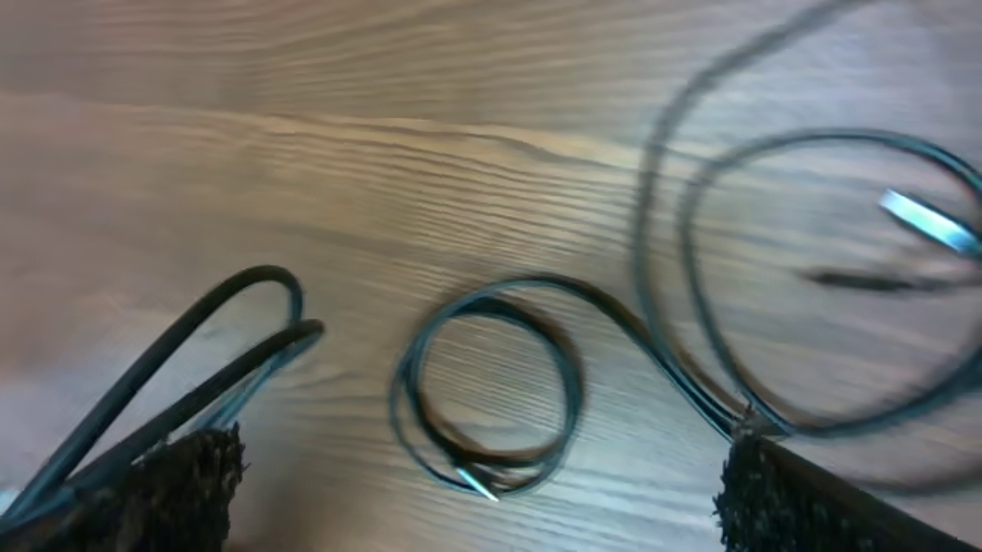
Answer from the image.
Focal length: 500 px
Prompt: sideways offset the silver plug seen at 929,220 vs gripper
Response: Right 0.177 m

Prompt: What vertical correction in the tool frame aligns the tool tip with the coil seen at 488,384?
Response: Down 0.109 m

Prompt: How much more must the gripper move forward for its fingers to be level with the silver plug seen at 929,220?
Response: Around 0.119 m

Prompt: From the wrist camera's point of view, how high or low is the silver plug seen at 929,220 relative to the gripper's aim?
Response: Up 0.008 m

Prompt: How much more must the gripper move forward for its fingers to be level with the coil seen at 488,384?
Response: Around 0.166 m

